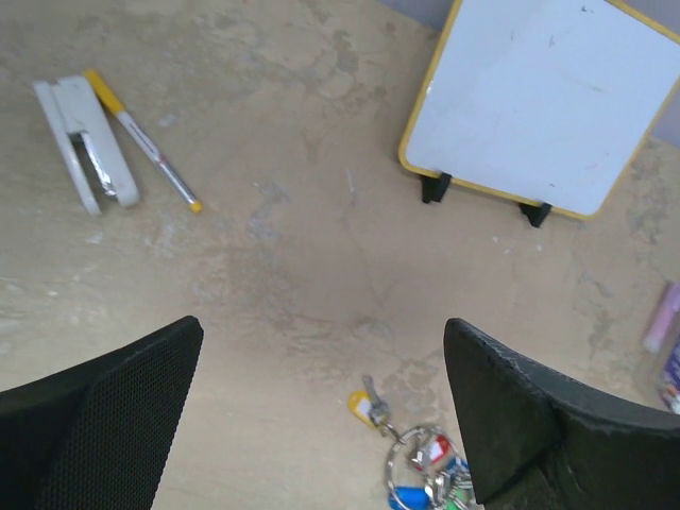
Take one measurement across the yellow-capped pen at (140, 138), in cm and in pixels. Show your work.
True size ≈ 14.2 cm
Edge pixels: (86, 71), (199, 211)
Size in pixels = √((199 - 86)² + (211 - 71)²) = 180 px
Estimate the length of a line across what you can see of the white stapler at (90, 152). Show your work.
True size ≈ 9.4 cm
Edge pixels: (58, 79), (109, 195)
Size in pixels = √((109 - 58)² + (195 - 79)²) = 127 px
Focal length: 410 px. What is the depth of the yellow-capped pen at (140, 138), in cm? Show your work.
Depth = focal length · true size / size in pixels = 410 · 14.2 / 180 = 32.3 cm
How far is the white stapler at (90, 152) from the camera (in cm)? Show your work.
Depth = focal length · true size / size in pixels = 410 · 9.4 / 127 = 30.3 cm
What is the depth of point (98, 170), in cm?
31.7
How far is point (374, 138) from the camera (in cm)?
44.3
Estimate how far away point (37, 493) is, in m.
0.068
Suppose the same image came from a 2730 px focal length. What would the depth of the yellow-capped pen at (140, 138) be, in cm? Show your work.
Depth = focal length · true size / size in pixels = 2730 · 14.2 / 180 = 215.4 cm
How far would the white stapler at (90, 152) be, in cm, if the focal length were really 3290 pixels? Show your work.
Depth = focal length · true size / size in pixels = 3290 · 9.4 / 127 = 243.5 cm
